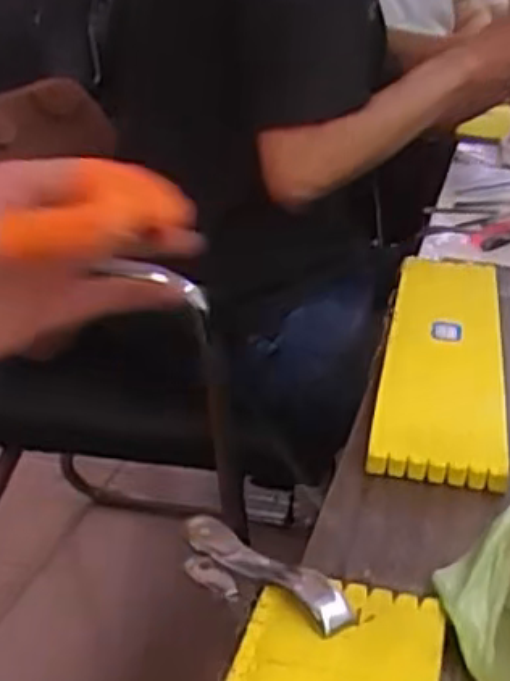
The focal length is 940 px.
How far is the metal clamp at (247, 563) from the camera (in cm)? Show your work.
Edge pixels: (184, 533), (354, 621)
Physical size ~ 9.0 cm
Size in the image = sqrt((354 - 184)**2 + (621 - 533)**2) = 191 px
Distance from the camera = focal length * physical size / size in the image = 940 * 9.0 / 191 = 44.3 cm
